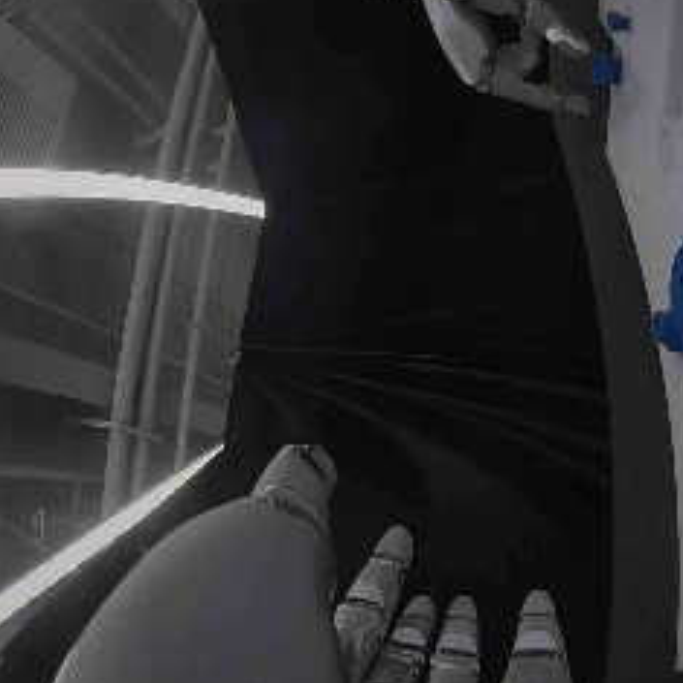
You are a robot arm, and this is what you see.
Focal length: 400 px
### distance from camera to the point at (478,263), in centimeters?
about 125cm

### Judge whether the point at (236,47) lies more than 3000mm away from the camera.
no

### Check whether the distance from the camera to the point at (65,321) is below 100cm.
no

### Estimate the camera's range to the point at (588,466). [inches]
about 34in

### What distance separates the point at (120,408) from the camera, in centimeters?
about 208cm

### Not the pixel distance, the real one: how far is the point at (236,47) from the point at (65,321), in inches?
about 69in

